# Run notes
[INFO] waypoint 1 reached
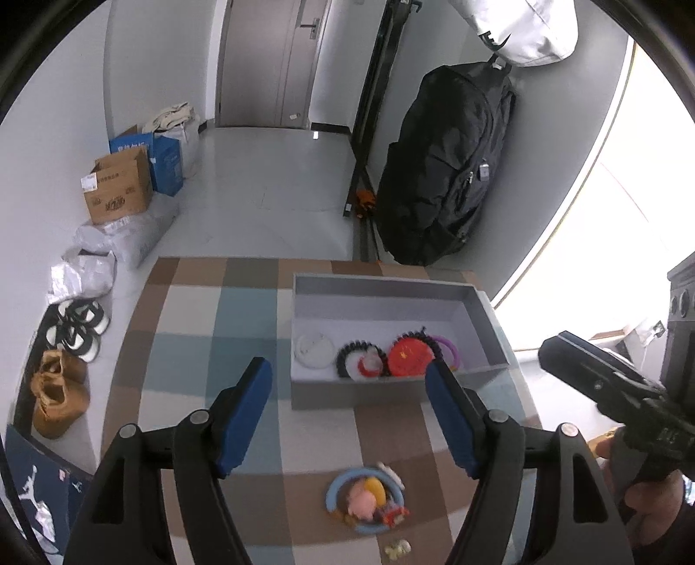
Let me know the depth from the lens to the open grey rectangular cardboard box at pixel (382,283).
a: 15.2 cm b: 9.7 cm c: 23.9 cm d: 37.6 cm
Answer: c: 23.9 cm
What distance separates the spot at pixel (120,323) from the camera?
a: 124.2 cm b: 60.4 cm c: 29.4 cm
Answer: b: 60.4 cm
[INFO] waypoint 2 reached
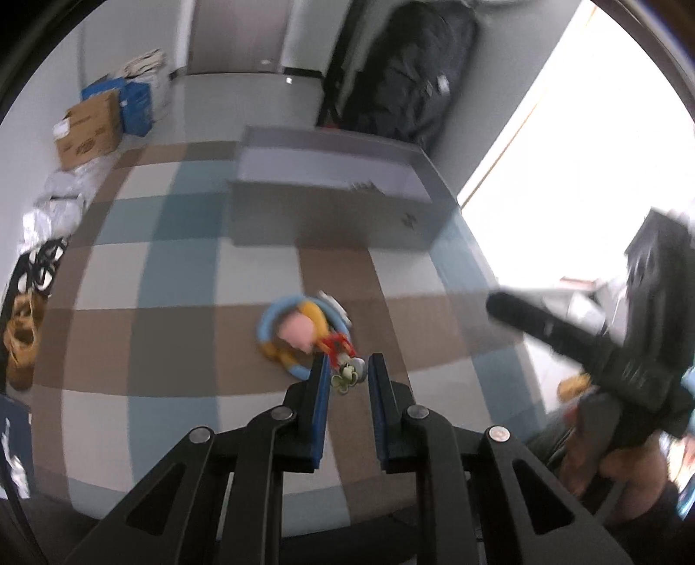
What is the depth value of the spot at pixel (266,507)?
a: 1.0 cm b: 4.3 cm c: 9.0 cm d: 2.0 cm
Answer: b: 4.3 cm
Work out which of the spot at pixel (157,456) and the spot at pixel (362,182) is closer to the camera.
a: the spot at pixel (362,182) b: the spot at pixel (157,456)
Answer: b: the spot at pixel (157,456)
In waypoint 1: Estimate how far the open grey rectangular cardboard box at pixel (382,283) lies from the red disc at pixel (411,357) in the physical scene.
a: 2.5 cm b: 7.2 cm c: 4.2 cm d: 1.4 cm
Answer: b: 7.2 cm
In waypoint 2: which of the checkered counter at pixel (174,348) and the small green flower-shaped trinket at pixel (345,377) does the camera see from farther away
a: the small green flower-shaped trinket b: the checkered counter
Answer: b: the checkered counter
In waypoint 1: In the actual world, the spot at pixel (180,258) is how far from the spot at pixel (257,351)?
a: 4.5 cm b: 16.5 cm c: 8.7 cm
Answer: b: 16.5 cm
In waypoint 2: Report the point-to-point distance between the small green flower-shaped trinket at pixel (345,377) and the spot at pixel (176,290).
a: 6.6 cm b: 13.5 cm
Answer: b: 13.5 cm
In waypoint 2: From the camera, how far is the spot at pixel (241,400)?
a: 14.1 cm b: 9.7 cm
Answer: a: 14.1 cm
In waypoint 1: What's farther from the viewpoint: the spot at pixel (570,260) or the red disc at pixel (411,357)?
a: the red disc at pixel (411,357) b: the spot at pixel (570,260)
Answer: b: the spot at pixel (570,260)
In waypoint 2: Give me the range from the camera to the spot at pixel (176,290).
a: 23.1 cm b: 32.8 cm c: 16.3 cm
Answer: c: 16.3 cm
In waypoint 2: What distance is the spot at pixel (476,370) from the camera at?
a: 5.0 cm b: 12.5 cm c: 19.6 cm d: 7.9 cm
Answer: c: 19.6 cm
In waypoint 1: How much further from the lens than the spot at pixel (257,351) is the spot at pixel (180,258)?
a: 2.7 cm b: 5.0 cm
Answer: b: 5.0 cm
